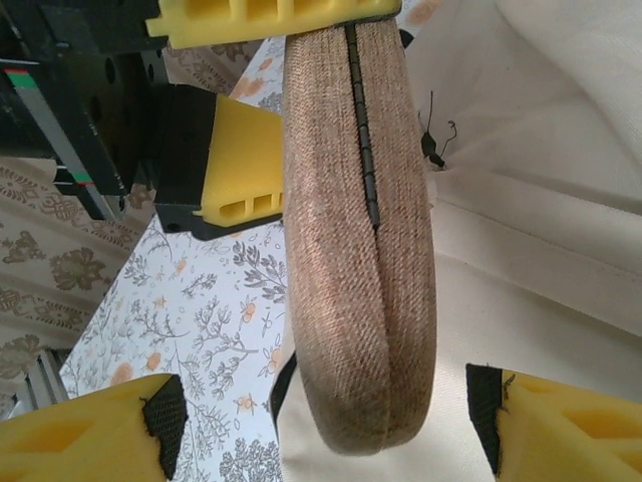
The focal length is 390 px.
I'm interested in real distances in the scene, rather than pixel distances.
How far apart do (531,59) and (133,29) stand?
0.21 m

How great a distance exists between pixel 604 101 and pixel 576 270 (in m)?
0.08

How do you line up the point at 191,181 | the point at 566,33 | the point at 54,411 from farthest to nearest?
the point at 566,33
the point at 191,181
the point at 54,411

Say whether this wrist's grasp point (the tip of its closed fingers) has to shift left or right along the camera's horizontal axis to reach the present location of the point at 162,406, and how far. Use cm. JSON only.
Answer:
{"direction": "left", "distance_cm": 3.5}

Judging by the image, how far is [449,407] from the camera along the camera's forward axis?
0.18 meters

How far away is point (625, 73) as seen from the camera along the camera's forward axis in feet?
0.53

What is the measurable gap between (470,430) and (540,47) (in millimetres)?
195

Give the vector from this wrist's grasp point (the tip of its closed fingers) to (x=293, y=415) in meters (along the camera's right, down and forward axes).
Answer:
(-0.019, 0.064, 0.129)

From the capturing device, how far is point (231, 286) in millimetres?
378

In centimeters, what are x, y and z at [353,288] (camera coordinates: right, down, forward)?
(0.6, 1.0, 7.8)

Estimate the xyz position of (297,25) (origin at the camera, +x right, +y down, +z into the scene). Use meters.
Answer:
(-0.006, -0.051, 0.093)

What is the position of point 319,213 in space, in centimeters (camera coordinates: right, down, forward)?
(-0.1, -0.6, 8.3)

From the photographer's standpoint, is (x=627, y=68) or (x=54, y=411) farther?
(x=627, y=68)

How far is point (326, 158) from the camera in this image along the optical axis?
87 millimetres

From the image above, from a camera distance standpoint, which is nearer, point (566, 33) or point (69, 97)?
point (69, 97)

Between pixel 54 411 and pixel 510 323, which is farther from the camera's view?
pixel 510 323

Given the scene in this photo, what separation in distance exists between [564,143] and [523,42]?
0.08 m

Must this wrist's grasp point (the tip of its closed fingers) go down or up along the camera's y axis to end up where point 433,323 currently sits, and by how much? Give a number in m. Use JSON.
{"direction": "up", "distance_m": 0.018}

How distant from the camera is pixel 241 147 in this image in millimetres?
150

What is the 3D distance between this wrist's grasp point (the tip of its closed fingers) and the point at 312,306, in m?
0.03

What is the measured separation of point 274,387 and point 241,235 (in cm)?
19.8

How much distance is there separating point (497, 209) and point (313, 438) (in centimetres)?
15.0

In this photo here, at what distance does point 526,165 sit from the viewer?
7.12 inches

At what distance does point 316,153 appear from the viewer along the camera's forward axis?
0.09 metres

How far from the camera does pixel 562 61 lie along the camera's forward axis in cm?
18.7

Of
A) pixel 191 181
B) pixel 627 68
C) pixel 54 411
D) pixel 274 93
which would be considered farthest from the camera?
pixel 274 93

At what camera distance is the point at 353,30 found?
0.10 m
